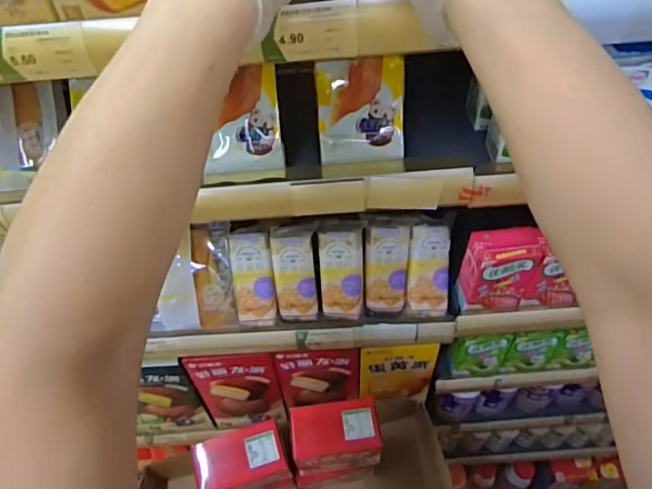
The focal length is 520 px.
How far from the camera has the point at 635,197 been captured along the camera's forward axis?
23.6 cm

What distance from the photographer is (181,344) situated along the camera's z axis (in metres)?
0.636

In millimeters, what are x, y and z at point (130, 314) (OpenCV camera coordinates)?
(-88, 31, 232)

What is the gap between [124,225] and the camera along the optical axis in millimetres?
222

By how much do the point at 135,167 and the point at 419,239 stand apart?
0.410 metres

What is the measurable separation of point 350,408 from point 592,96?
48.9 centimetres

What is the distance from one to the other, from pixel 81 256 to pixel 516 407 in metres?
0.847

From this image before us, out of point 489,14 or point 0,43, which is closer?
point 489,14

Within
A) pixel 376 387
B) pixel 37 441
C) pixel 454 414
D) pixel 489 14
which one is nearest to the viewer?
pixel 37 441

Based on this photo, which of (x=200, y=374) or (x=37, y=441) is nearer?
(x=37, y=441)

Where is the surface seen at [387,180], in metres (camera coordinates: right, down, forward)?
(0.059, -0.061, 0.491)

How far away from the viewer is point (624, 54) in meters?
0.436

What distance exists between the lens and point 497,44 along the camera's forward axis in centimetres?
26.1

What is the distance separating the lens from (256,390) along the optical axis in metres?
0.749

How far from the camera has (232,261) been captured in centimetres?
59.4

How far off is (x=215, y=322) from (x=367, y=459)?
25.8 centimetres

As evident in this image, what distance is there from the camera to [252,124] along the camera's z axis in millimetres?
484

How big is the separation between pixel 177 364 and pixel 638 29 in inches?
24.13

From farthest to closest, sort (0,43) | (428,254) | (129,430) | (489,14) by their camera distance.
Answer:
(428,254)
(0,43)
(489,14)
(129,430)

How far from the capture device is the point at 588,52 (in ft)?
0.805

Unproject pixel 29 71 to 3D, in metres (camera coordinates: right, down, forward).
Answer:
(-0.216, -0.126, 0.376)

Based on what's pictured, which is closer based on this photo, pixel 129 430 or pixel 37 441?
pixel 37 441

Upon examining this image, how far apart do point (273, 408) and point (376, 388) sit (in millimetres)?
166
